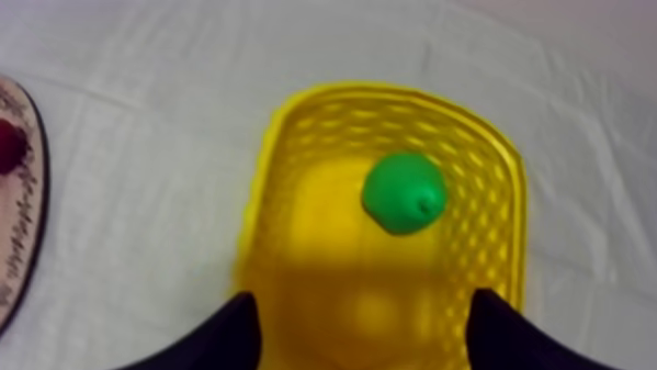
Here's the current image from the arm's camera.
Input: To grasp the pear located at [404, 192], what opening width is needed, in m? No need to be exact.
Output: 0.06 metres.
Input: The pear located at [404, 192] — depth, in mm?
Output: 300 millimetres.
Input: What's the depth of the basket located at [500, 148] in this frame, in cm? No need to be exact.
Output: 28 centimetres.
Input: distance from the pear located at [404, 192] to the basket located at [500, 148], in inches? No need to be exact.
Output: 3 inches.
